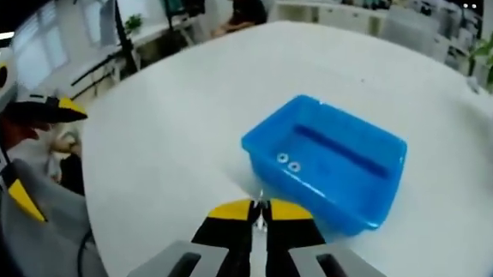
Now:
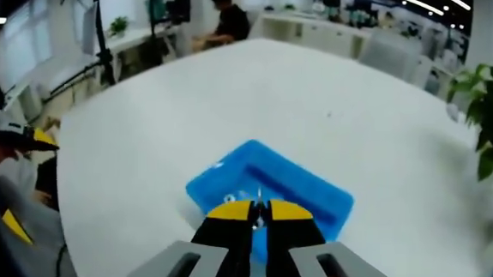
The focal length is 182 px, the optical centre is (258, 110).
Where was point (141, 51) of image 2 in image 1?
[159, 46]
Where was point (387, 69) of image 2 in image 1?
[407, 46]
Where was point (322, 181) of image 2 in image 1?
[375, 128]
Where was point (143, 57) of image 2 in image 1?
[161, 52]
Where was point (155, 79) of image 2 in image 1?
[182, 61]
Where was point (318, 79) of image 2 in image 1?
[345, 52]
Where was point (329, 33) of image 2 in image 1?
[346, 15]
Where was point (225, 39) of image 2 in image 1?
[245, 25]
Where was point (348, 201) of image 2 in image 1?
[401, 146]
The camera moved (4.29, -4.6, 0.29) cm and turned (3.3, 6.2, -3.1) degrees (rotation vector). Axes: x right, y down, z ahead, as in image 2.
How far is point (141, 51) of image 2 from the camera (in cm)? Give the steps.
In image 1: (159, 46)
Lens distortion: too large to triangulate
Depth ≈ 198.8 cm
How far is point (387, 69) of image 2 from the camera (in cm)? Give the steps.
In image 1: (407, 46)
Lens distortion: too large to triangulate
Depth ≈ 104.0 cm
